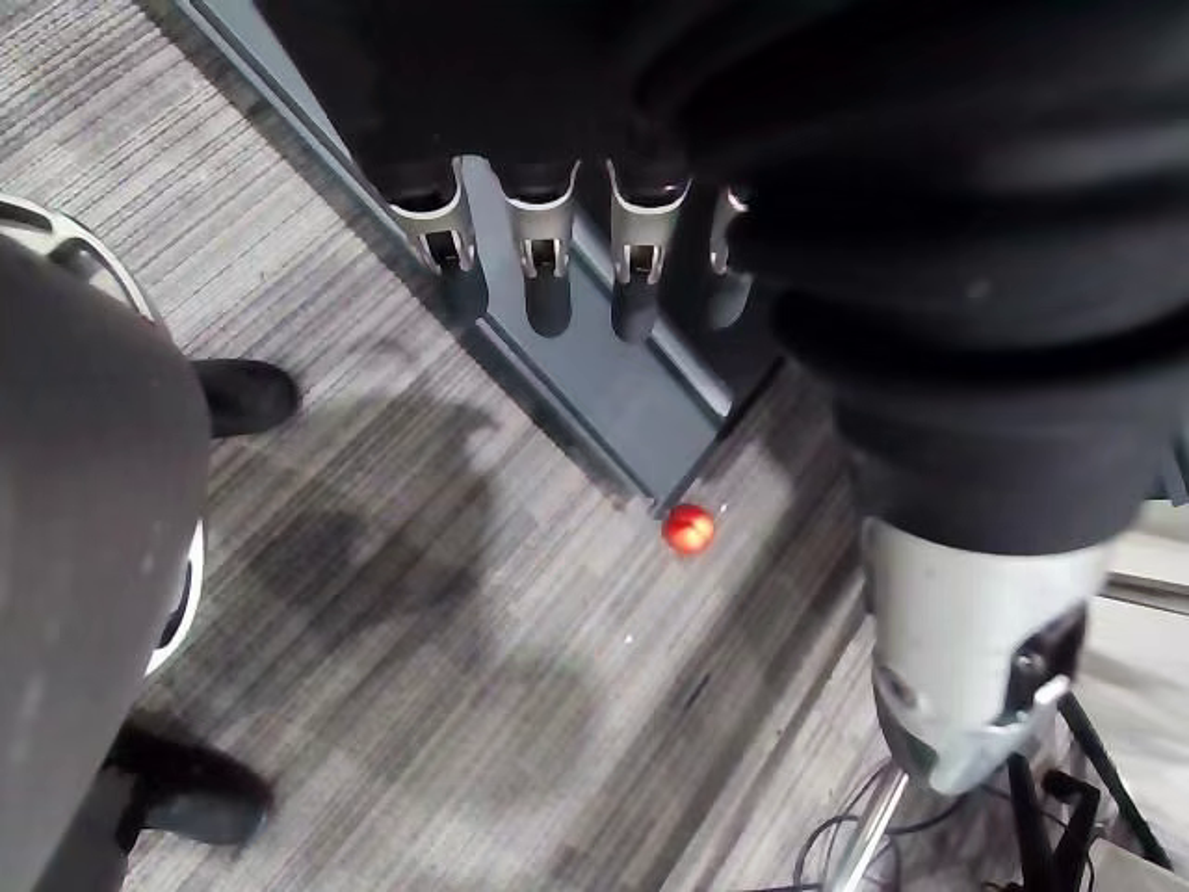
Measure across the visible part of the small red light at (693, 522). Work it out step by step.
True size ≈ 6.4 cm
Edge pixels: (675, 549), (703, 508)
Size in pixels = sqrt((703 - 675)^2 + (549 - 508)^2) = 50 px
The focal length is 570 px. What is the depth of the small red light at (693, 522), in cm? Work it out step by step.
Depth = focal length * true size / size in pixels = 570 * 6.4 / 50 = 73.0 cm
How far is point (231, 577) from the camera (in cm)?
53.8
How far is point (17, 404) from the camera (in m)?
0.129
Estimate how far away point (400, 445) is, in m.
0.586
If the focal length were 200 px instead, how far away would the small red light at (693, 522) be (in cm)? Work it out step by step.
Depth = focal length * true size / size in pixels = 200 * 6.4 / 50 = 25.6 cm
